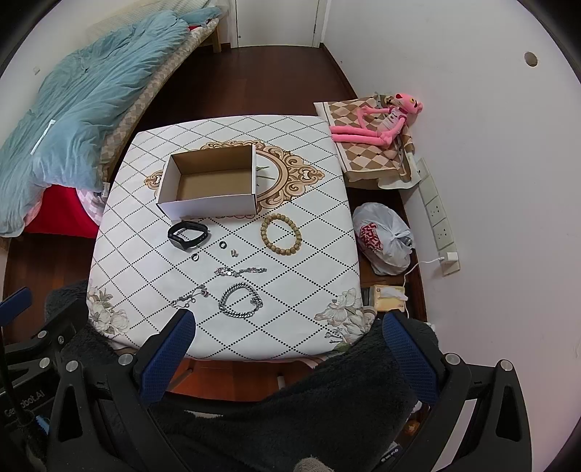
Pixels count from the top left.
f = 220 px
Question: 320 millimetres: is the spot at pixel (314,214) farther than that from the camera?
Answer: Yes.

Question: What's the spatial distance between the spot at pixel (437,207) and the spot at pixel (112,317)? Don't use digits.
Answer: Nine hundred seventy millimetres.

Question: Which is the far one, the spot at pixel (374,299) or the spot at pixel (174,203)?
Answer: The spot at pixel (374,299).

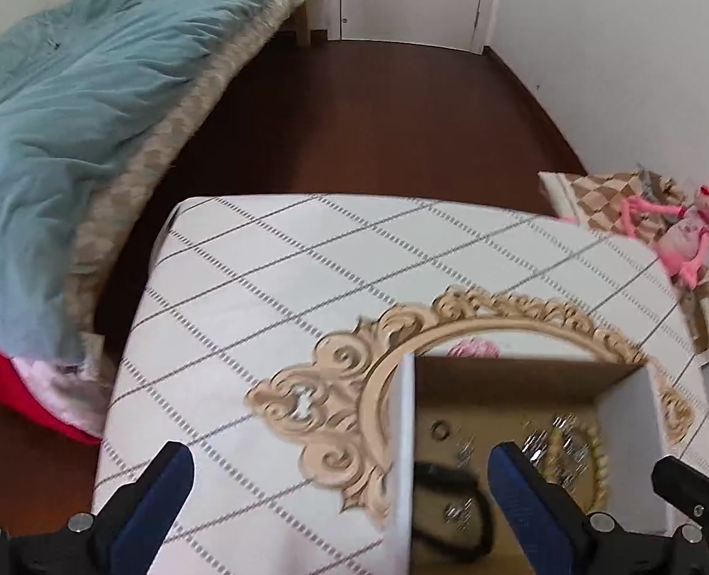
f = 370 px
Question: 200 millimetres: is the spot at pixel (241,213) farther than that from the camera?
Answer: Yes.

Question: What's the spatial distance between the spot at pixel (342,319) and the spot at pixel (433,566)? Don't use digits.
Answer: One hundred eighty-six millimetres.

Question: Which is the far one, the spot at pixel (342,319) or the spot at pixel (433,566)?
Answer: The spot at pixel (342,319).

